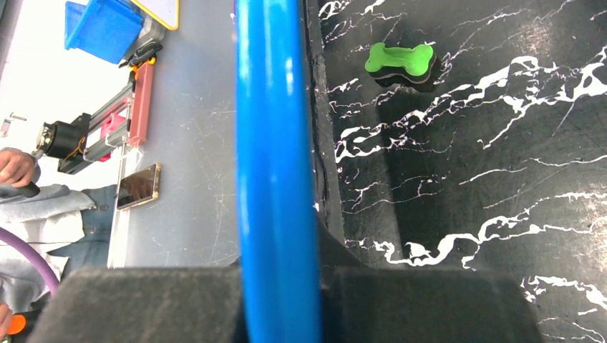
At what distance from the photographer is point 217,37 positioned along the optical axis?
0.616 m

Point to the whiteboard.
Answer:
[163,8]

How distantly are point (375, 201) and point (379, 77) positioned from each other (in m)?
0.143

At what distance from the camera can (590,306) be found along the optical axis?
8.69 inches

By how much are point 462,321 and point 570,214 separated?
281 mm

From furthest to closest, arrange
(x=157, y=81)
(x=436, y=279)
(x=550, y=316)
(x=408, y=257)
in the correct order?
(x=157, y=81) > (x=408, y=257) > (x=550, y=316) > (x=436, y=279)

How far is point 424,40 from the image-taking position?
0.343m

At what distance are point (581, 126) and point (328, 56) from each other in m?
0.291

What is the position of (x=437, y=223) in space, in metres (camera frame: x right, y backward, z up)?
(0.128, -0.295, -0.046)

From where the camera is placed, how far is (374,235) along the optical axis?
1.086 ft

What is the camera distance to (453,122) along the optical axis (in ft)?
1.002

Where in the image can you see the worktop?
(501,179)

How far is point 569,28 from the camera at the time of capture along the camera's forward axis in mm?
264

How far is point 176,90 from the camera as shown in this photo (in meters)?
0.675

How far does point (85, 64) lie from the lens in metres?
1.070

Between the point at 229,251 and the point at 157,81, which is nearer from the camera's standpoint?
the point at 229,251

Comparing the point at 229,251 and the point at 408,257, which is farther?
the point at 229,251

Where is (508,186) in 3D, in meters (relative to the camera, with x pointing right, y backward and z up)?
(0.177, -0.266, -0.011)

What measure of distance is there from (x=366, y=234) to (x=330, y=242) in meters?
0.247
